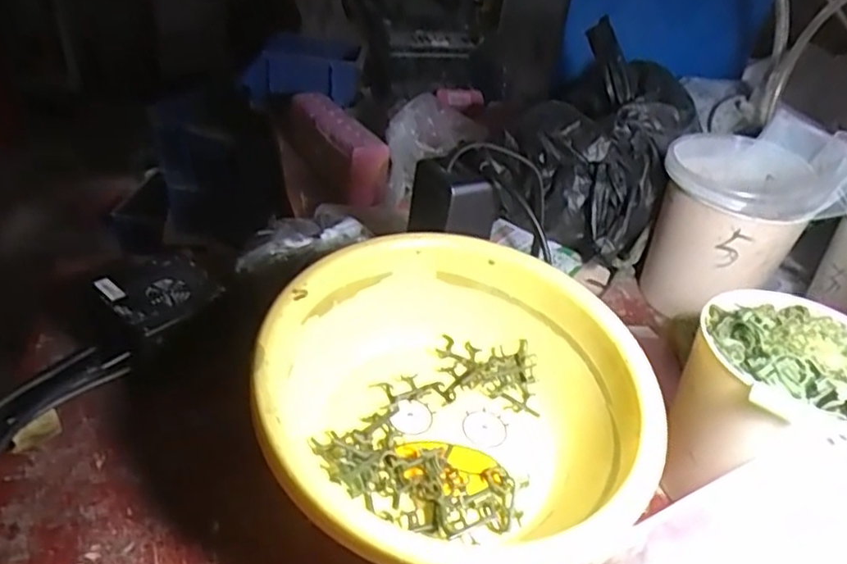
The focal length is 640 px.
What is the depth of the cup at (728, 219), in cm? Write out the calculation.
Edges: (661, 201), (829, 201)
Real size ≈ 14.8 cm
Size in pixels = 829 - 661 = 168 px
Depth = focal length * real size / size in pixels = 640 * 14.8 / 168 = 56.4 cm
